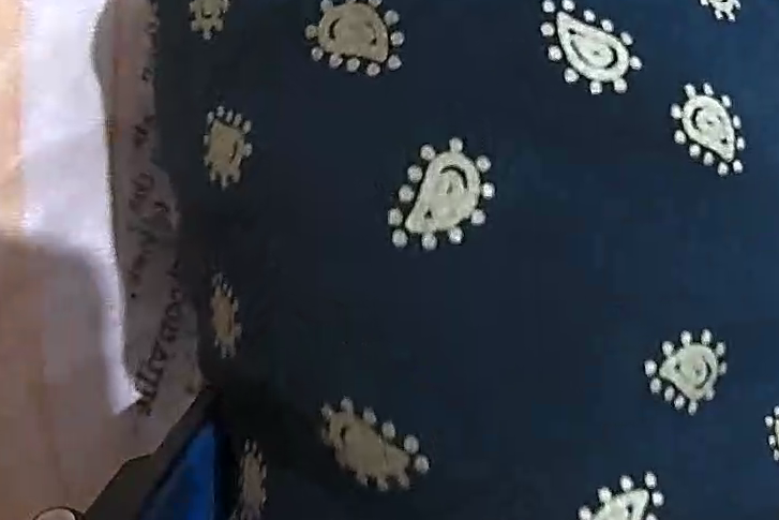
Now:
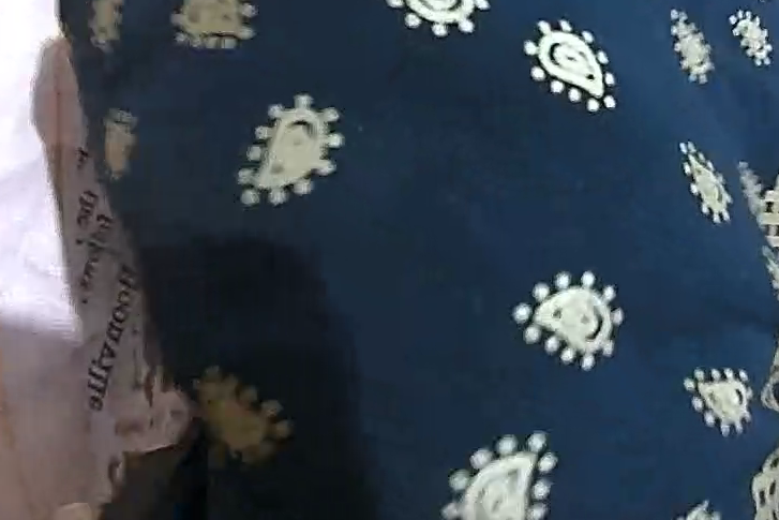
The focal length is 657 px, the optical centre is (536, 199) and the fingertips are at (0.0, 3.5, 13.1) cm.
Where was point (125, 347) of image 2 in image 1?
[179, 349]
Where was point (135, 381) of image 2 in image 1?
[188, 386]
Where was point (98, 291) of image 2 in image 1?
[148, 285]
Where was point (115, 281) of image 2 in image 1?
[167, 275]
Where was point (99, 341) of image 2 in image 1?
[149, 340]
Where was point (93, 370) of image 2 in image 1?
[142, 372]
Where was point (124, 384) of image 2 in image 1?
[177, 389]
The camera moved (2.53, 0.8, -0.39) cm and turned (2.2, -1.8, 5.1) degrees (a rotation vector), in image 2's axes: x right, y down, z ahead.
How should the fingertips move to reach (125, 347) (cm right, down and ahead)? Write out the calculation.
Match in image 1: (179, 349)
Lens distortion: too large to triangulate
Depth by eye ≈ 12.5 cm
Right of the camera ≈ -9.3 cm
Down from the camera ≈ 3.4 cm
From the fingertips = (right, down, depth) − fingertips = (-9.3, 3.4, 12.5) − (0.0, 3.5, 13.1) = (-9.3, -0.1, -0.6) cm
Would closing now pinch that exact spot? no
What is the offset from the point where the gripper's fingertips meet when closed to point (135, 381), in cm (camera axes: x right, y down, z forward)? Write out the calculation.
Match in image 1: (188, 386)
Lens distortion: too large to triangulate
Depth by eye ≈ 12.4 cm
Right of the camera ≈ -9.0 cm
Down from the camera ≈ 4.1 cm
From the fingertips = (right, down, depth) − fingertips = (-9.0, 4.1, 12.4) − (0.0, 3.5, 13.1) = (-9.0, 0.6, -0.7) cm
Would closing now pinch that exact spot? no
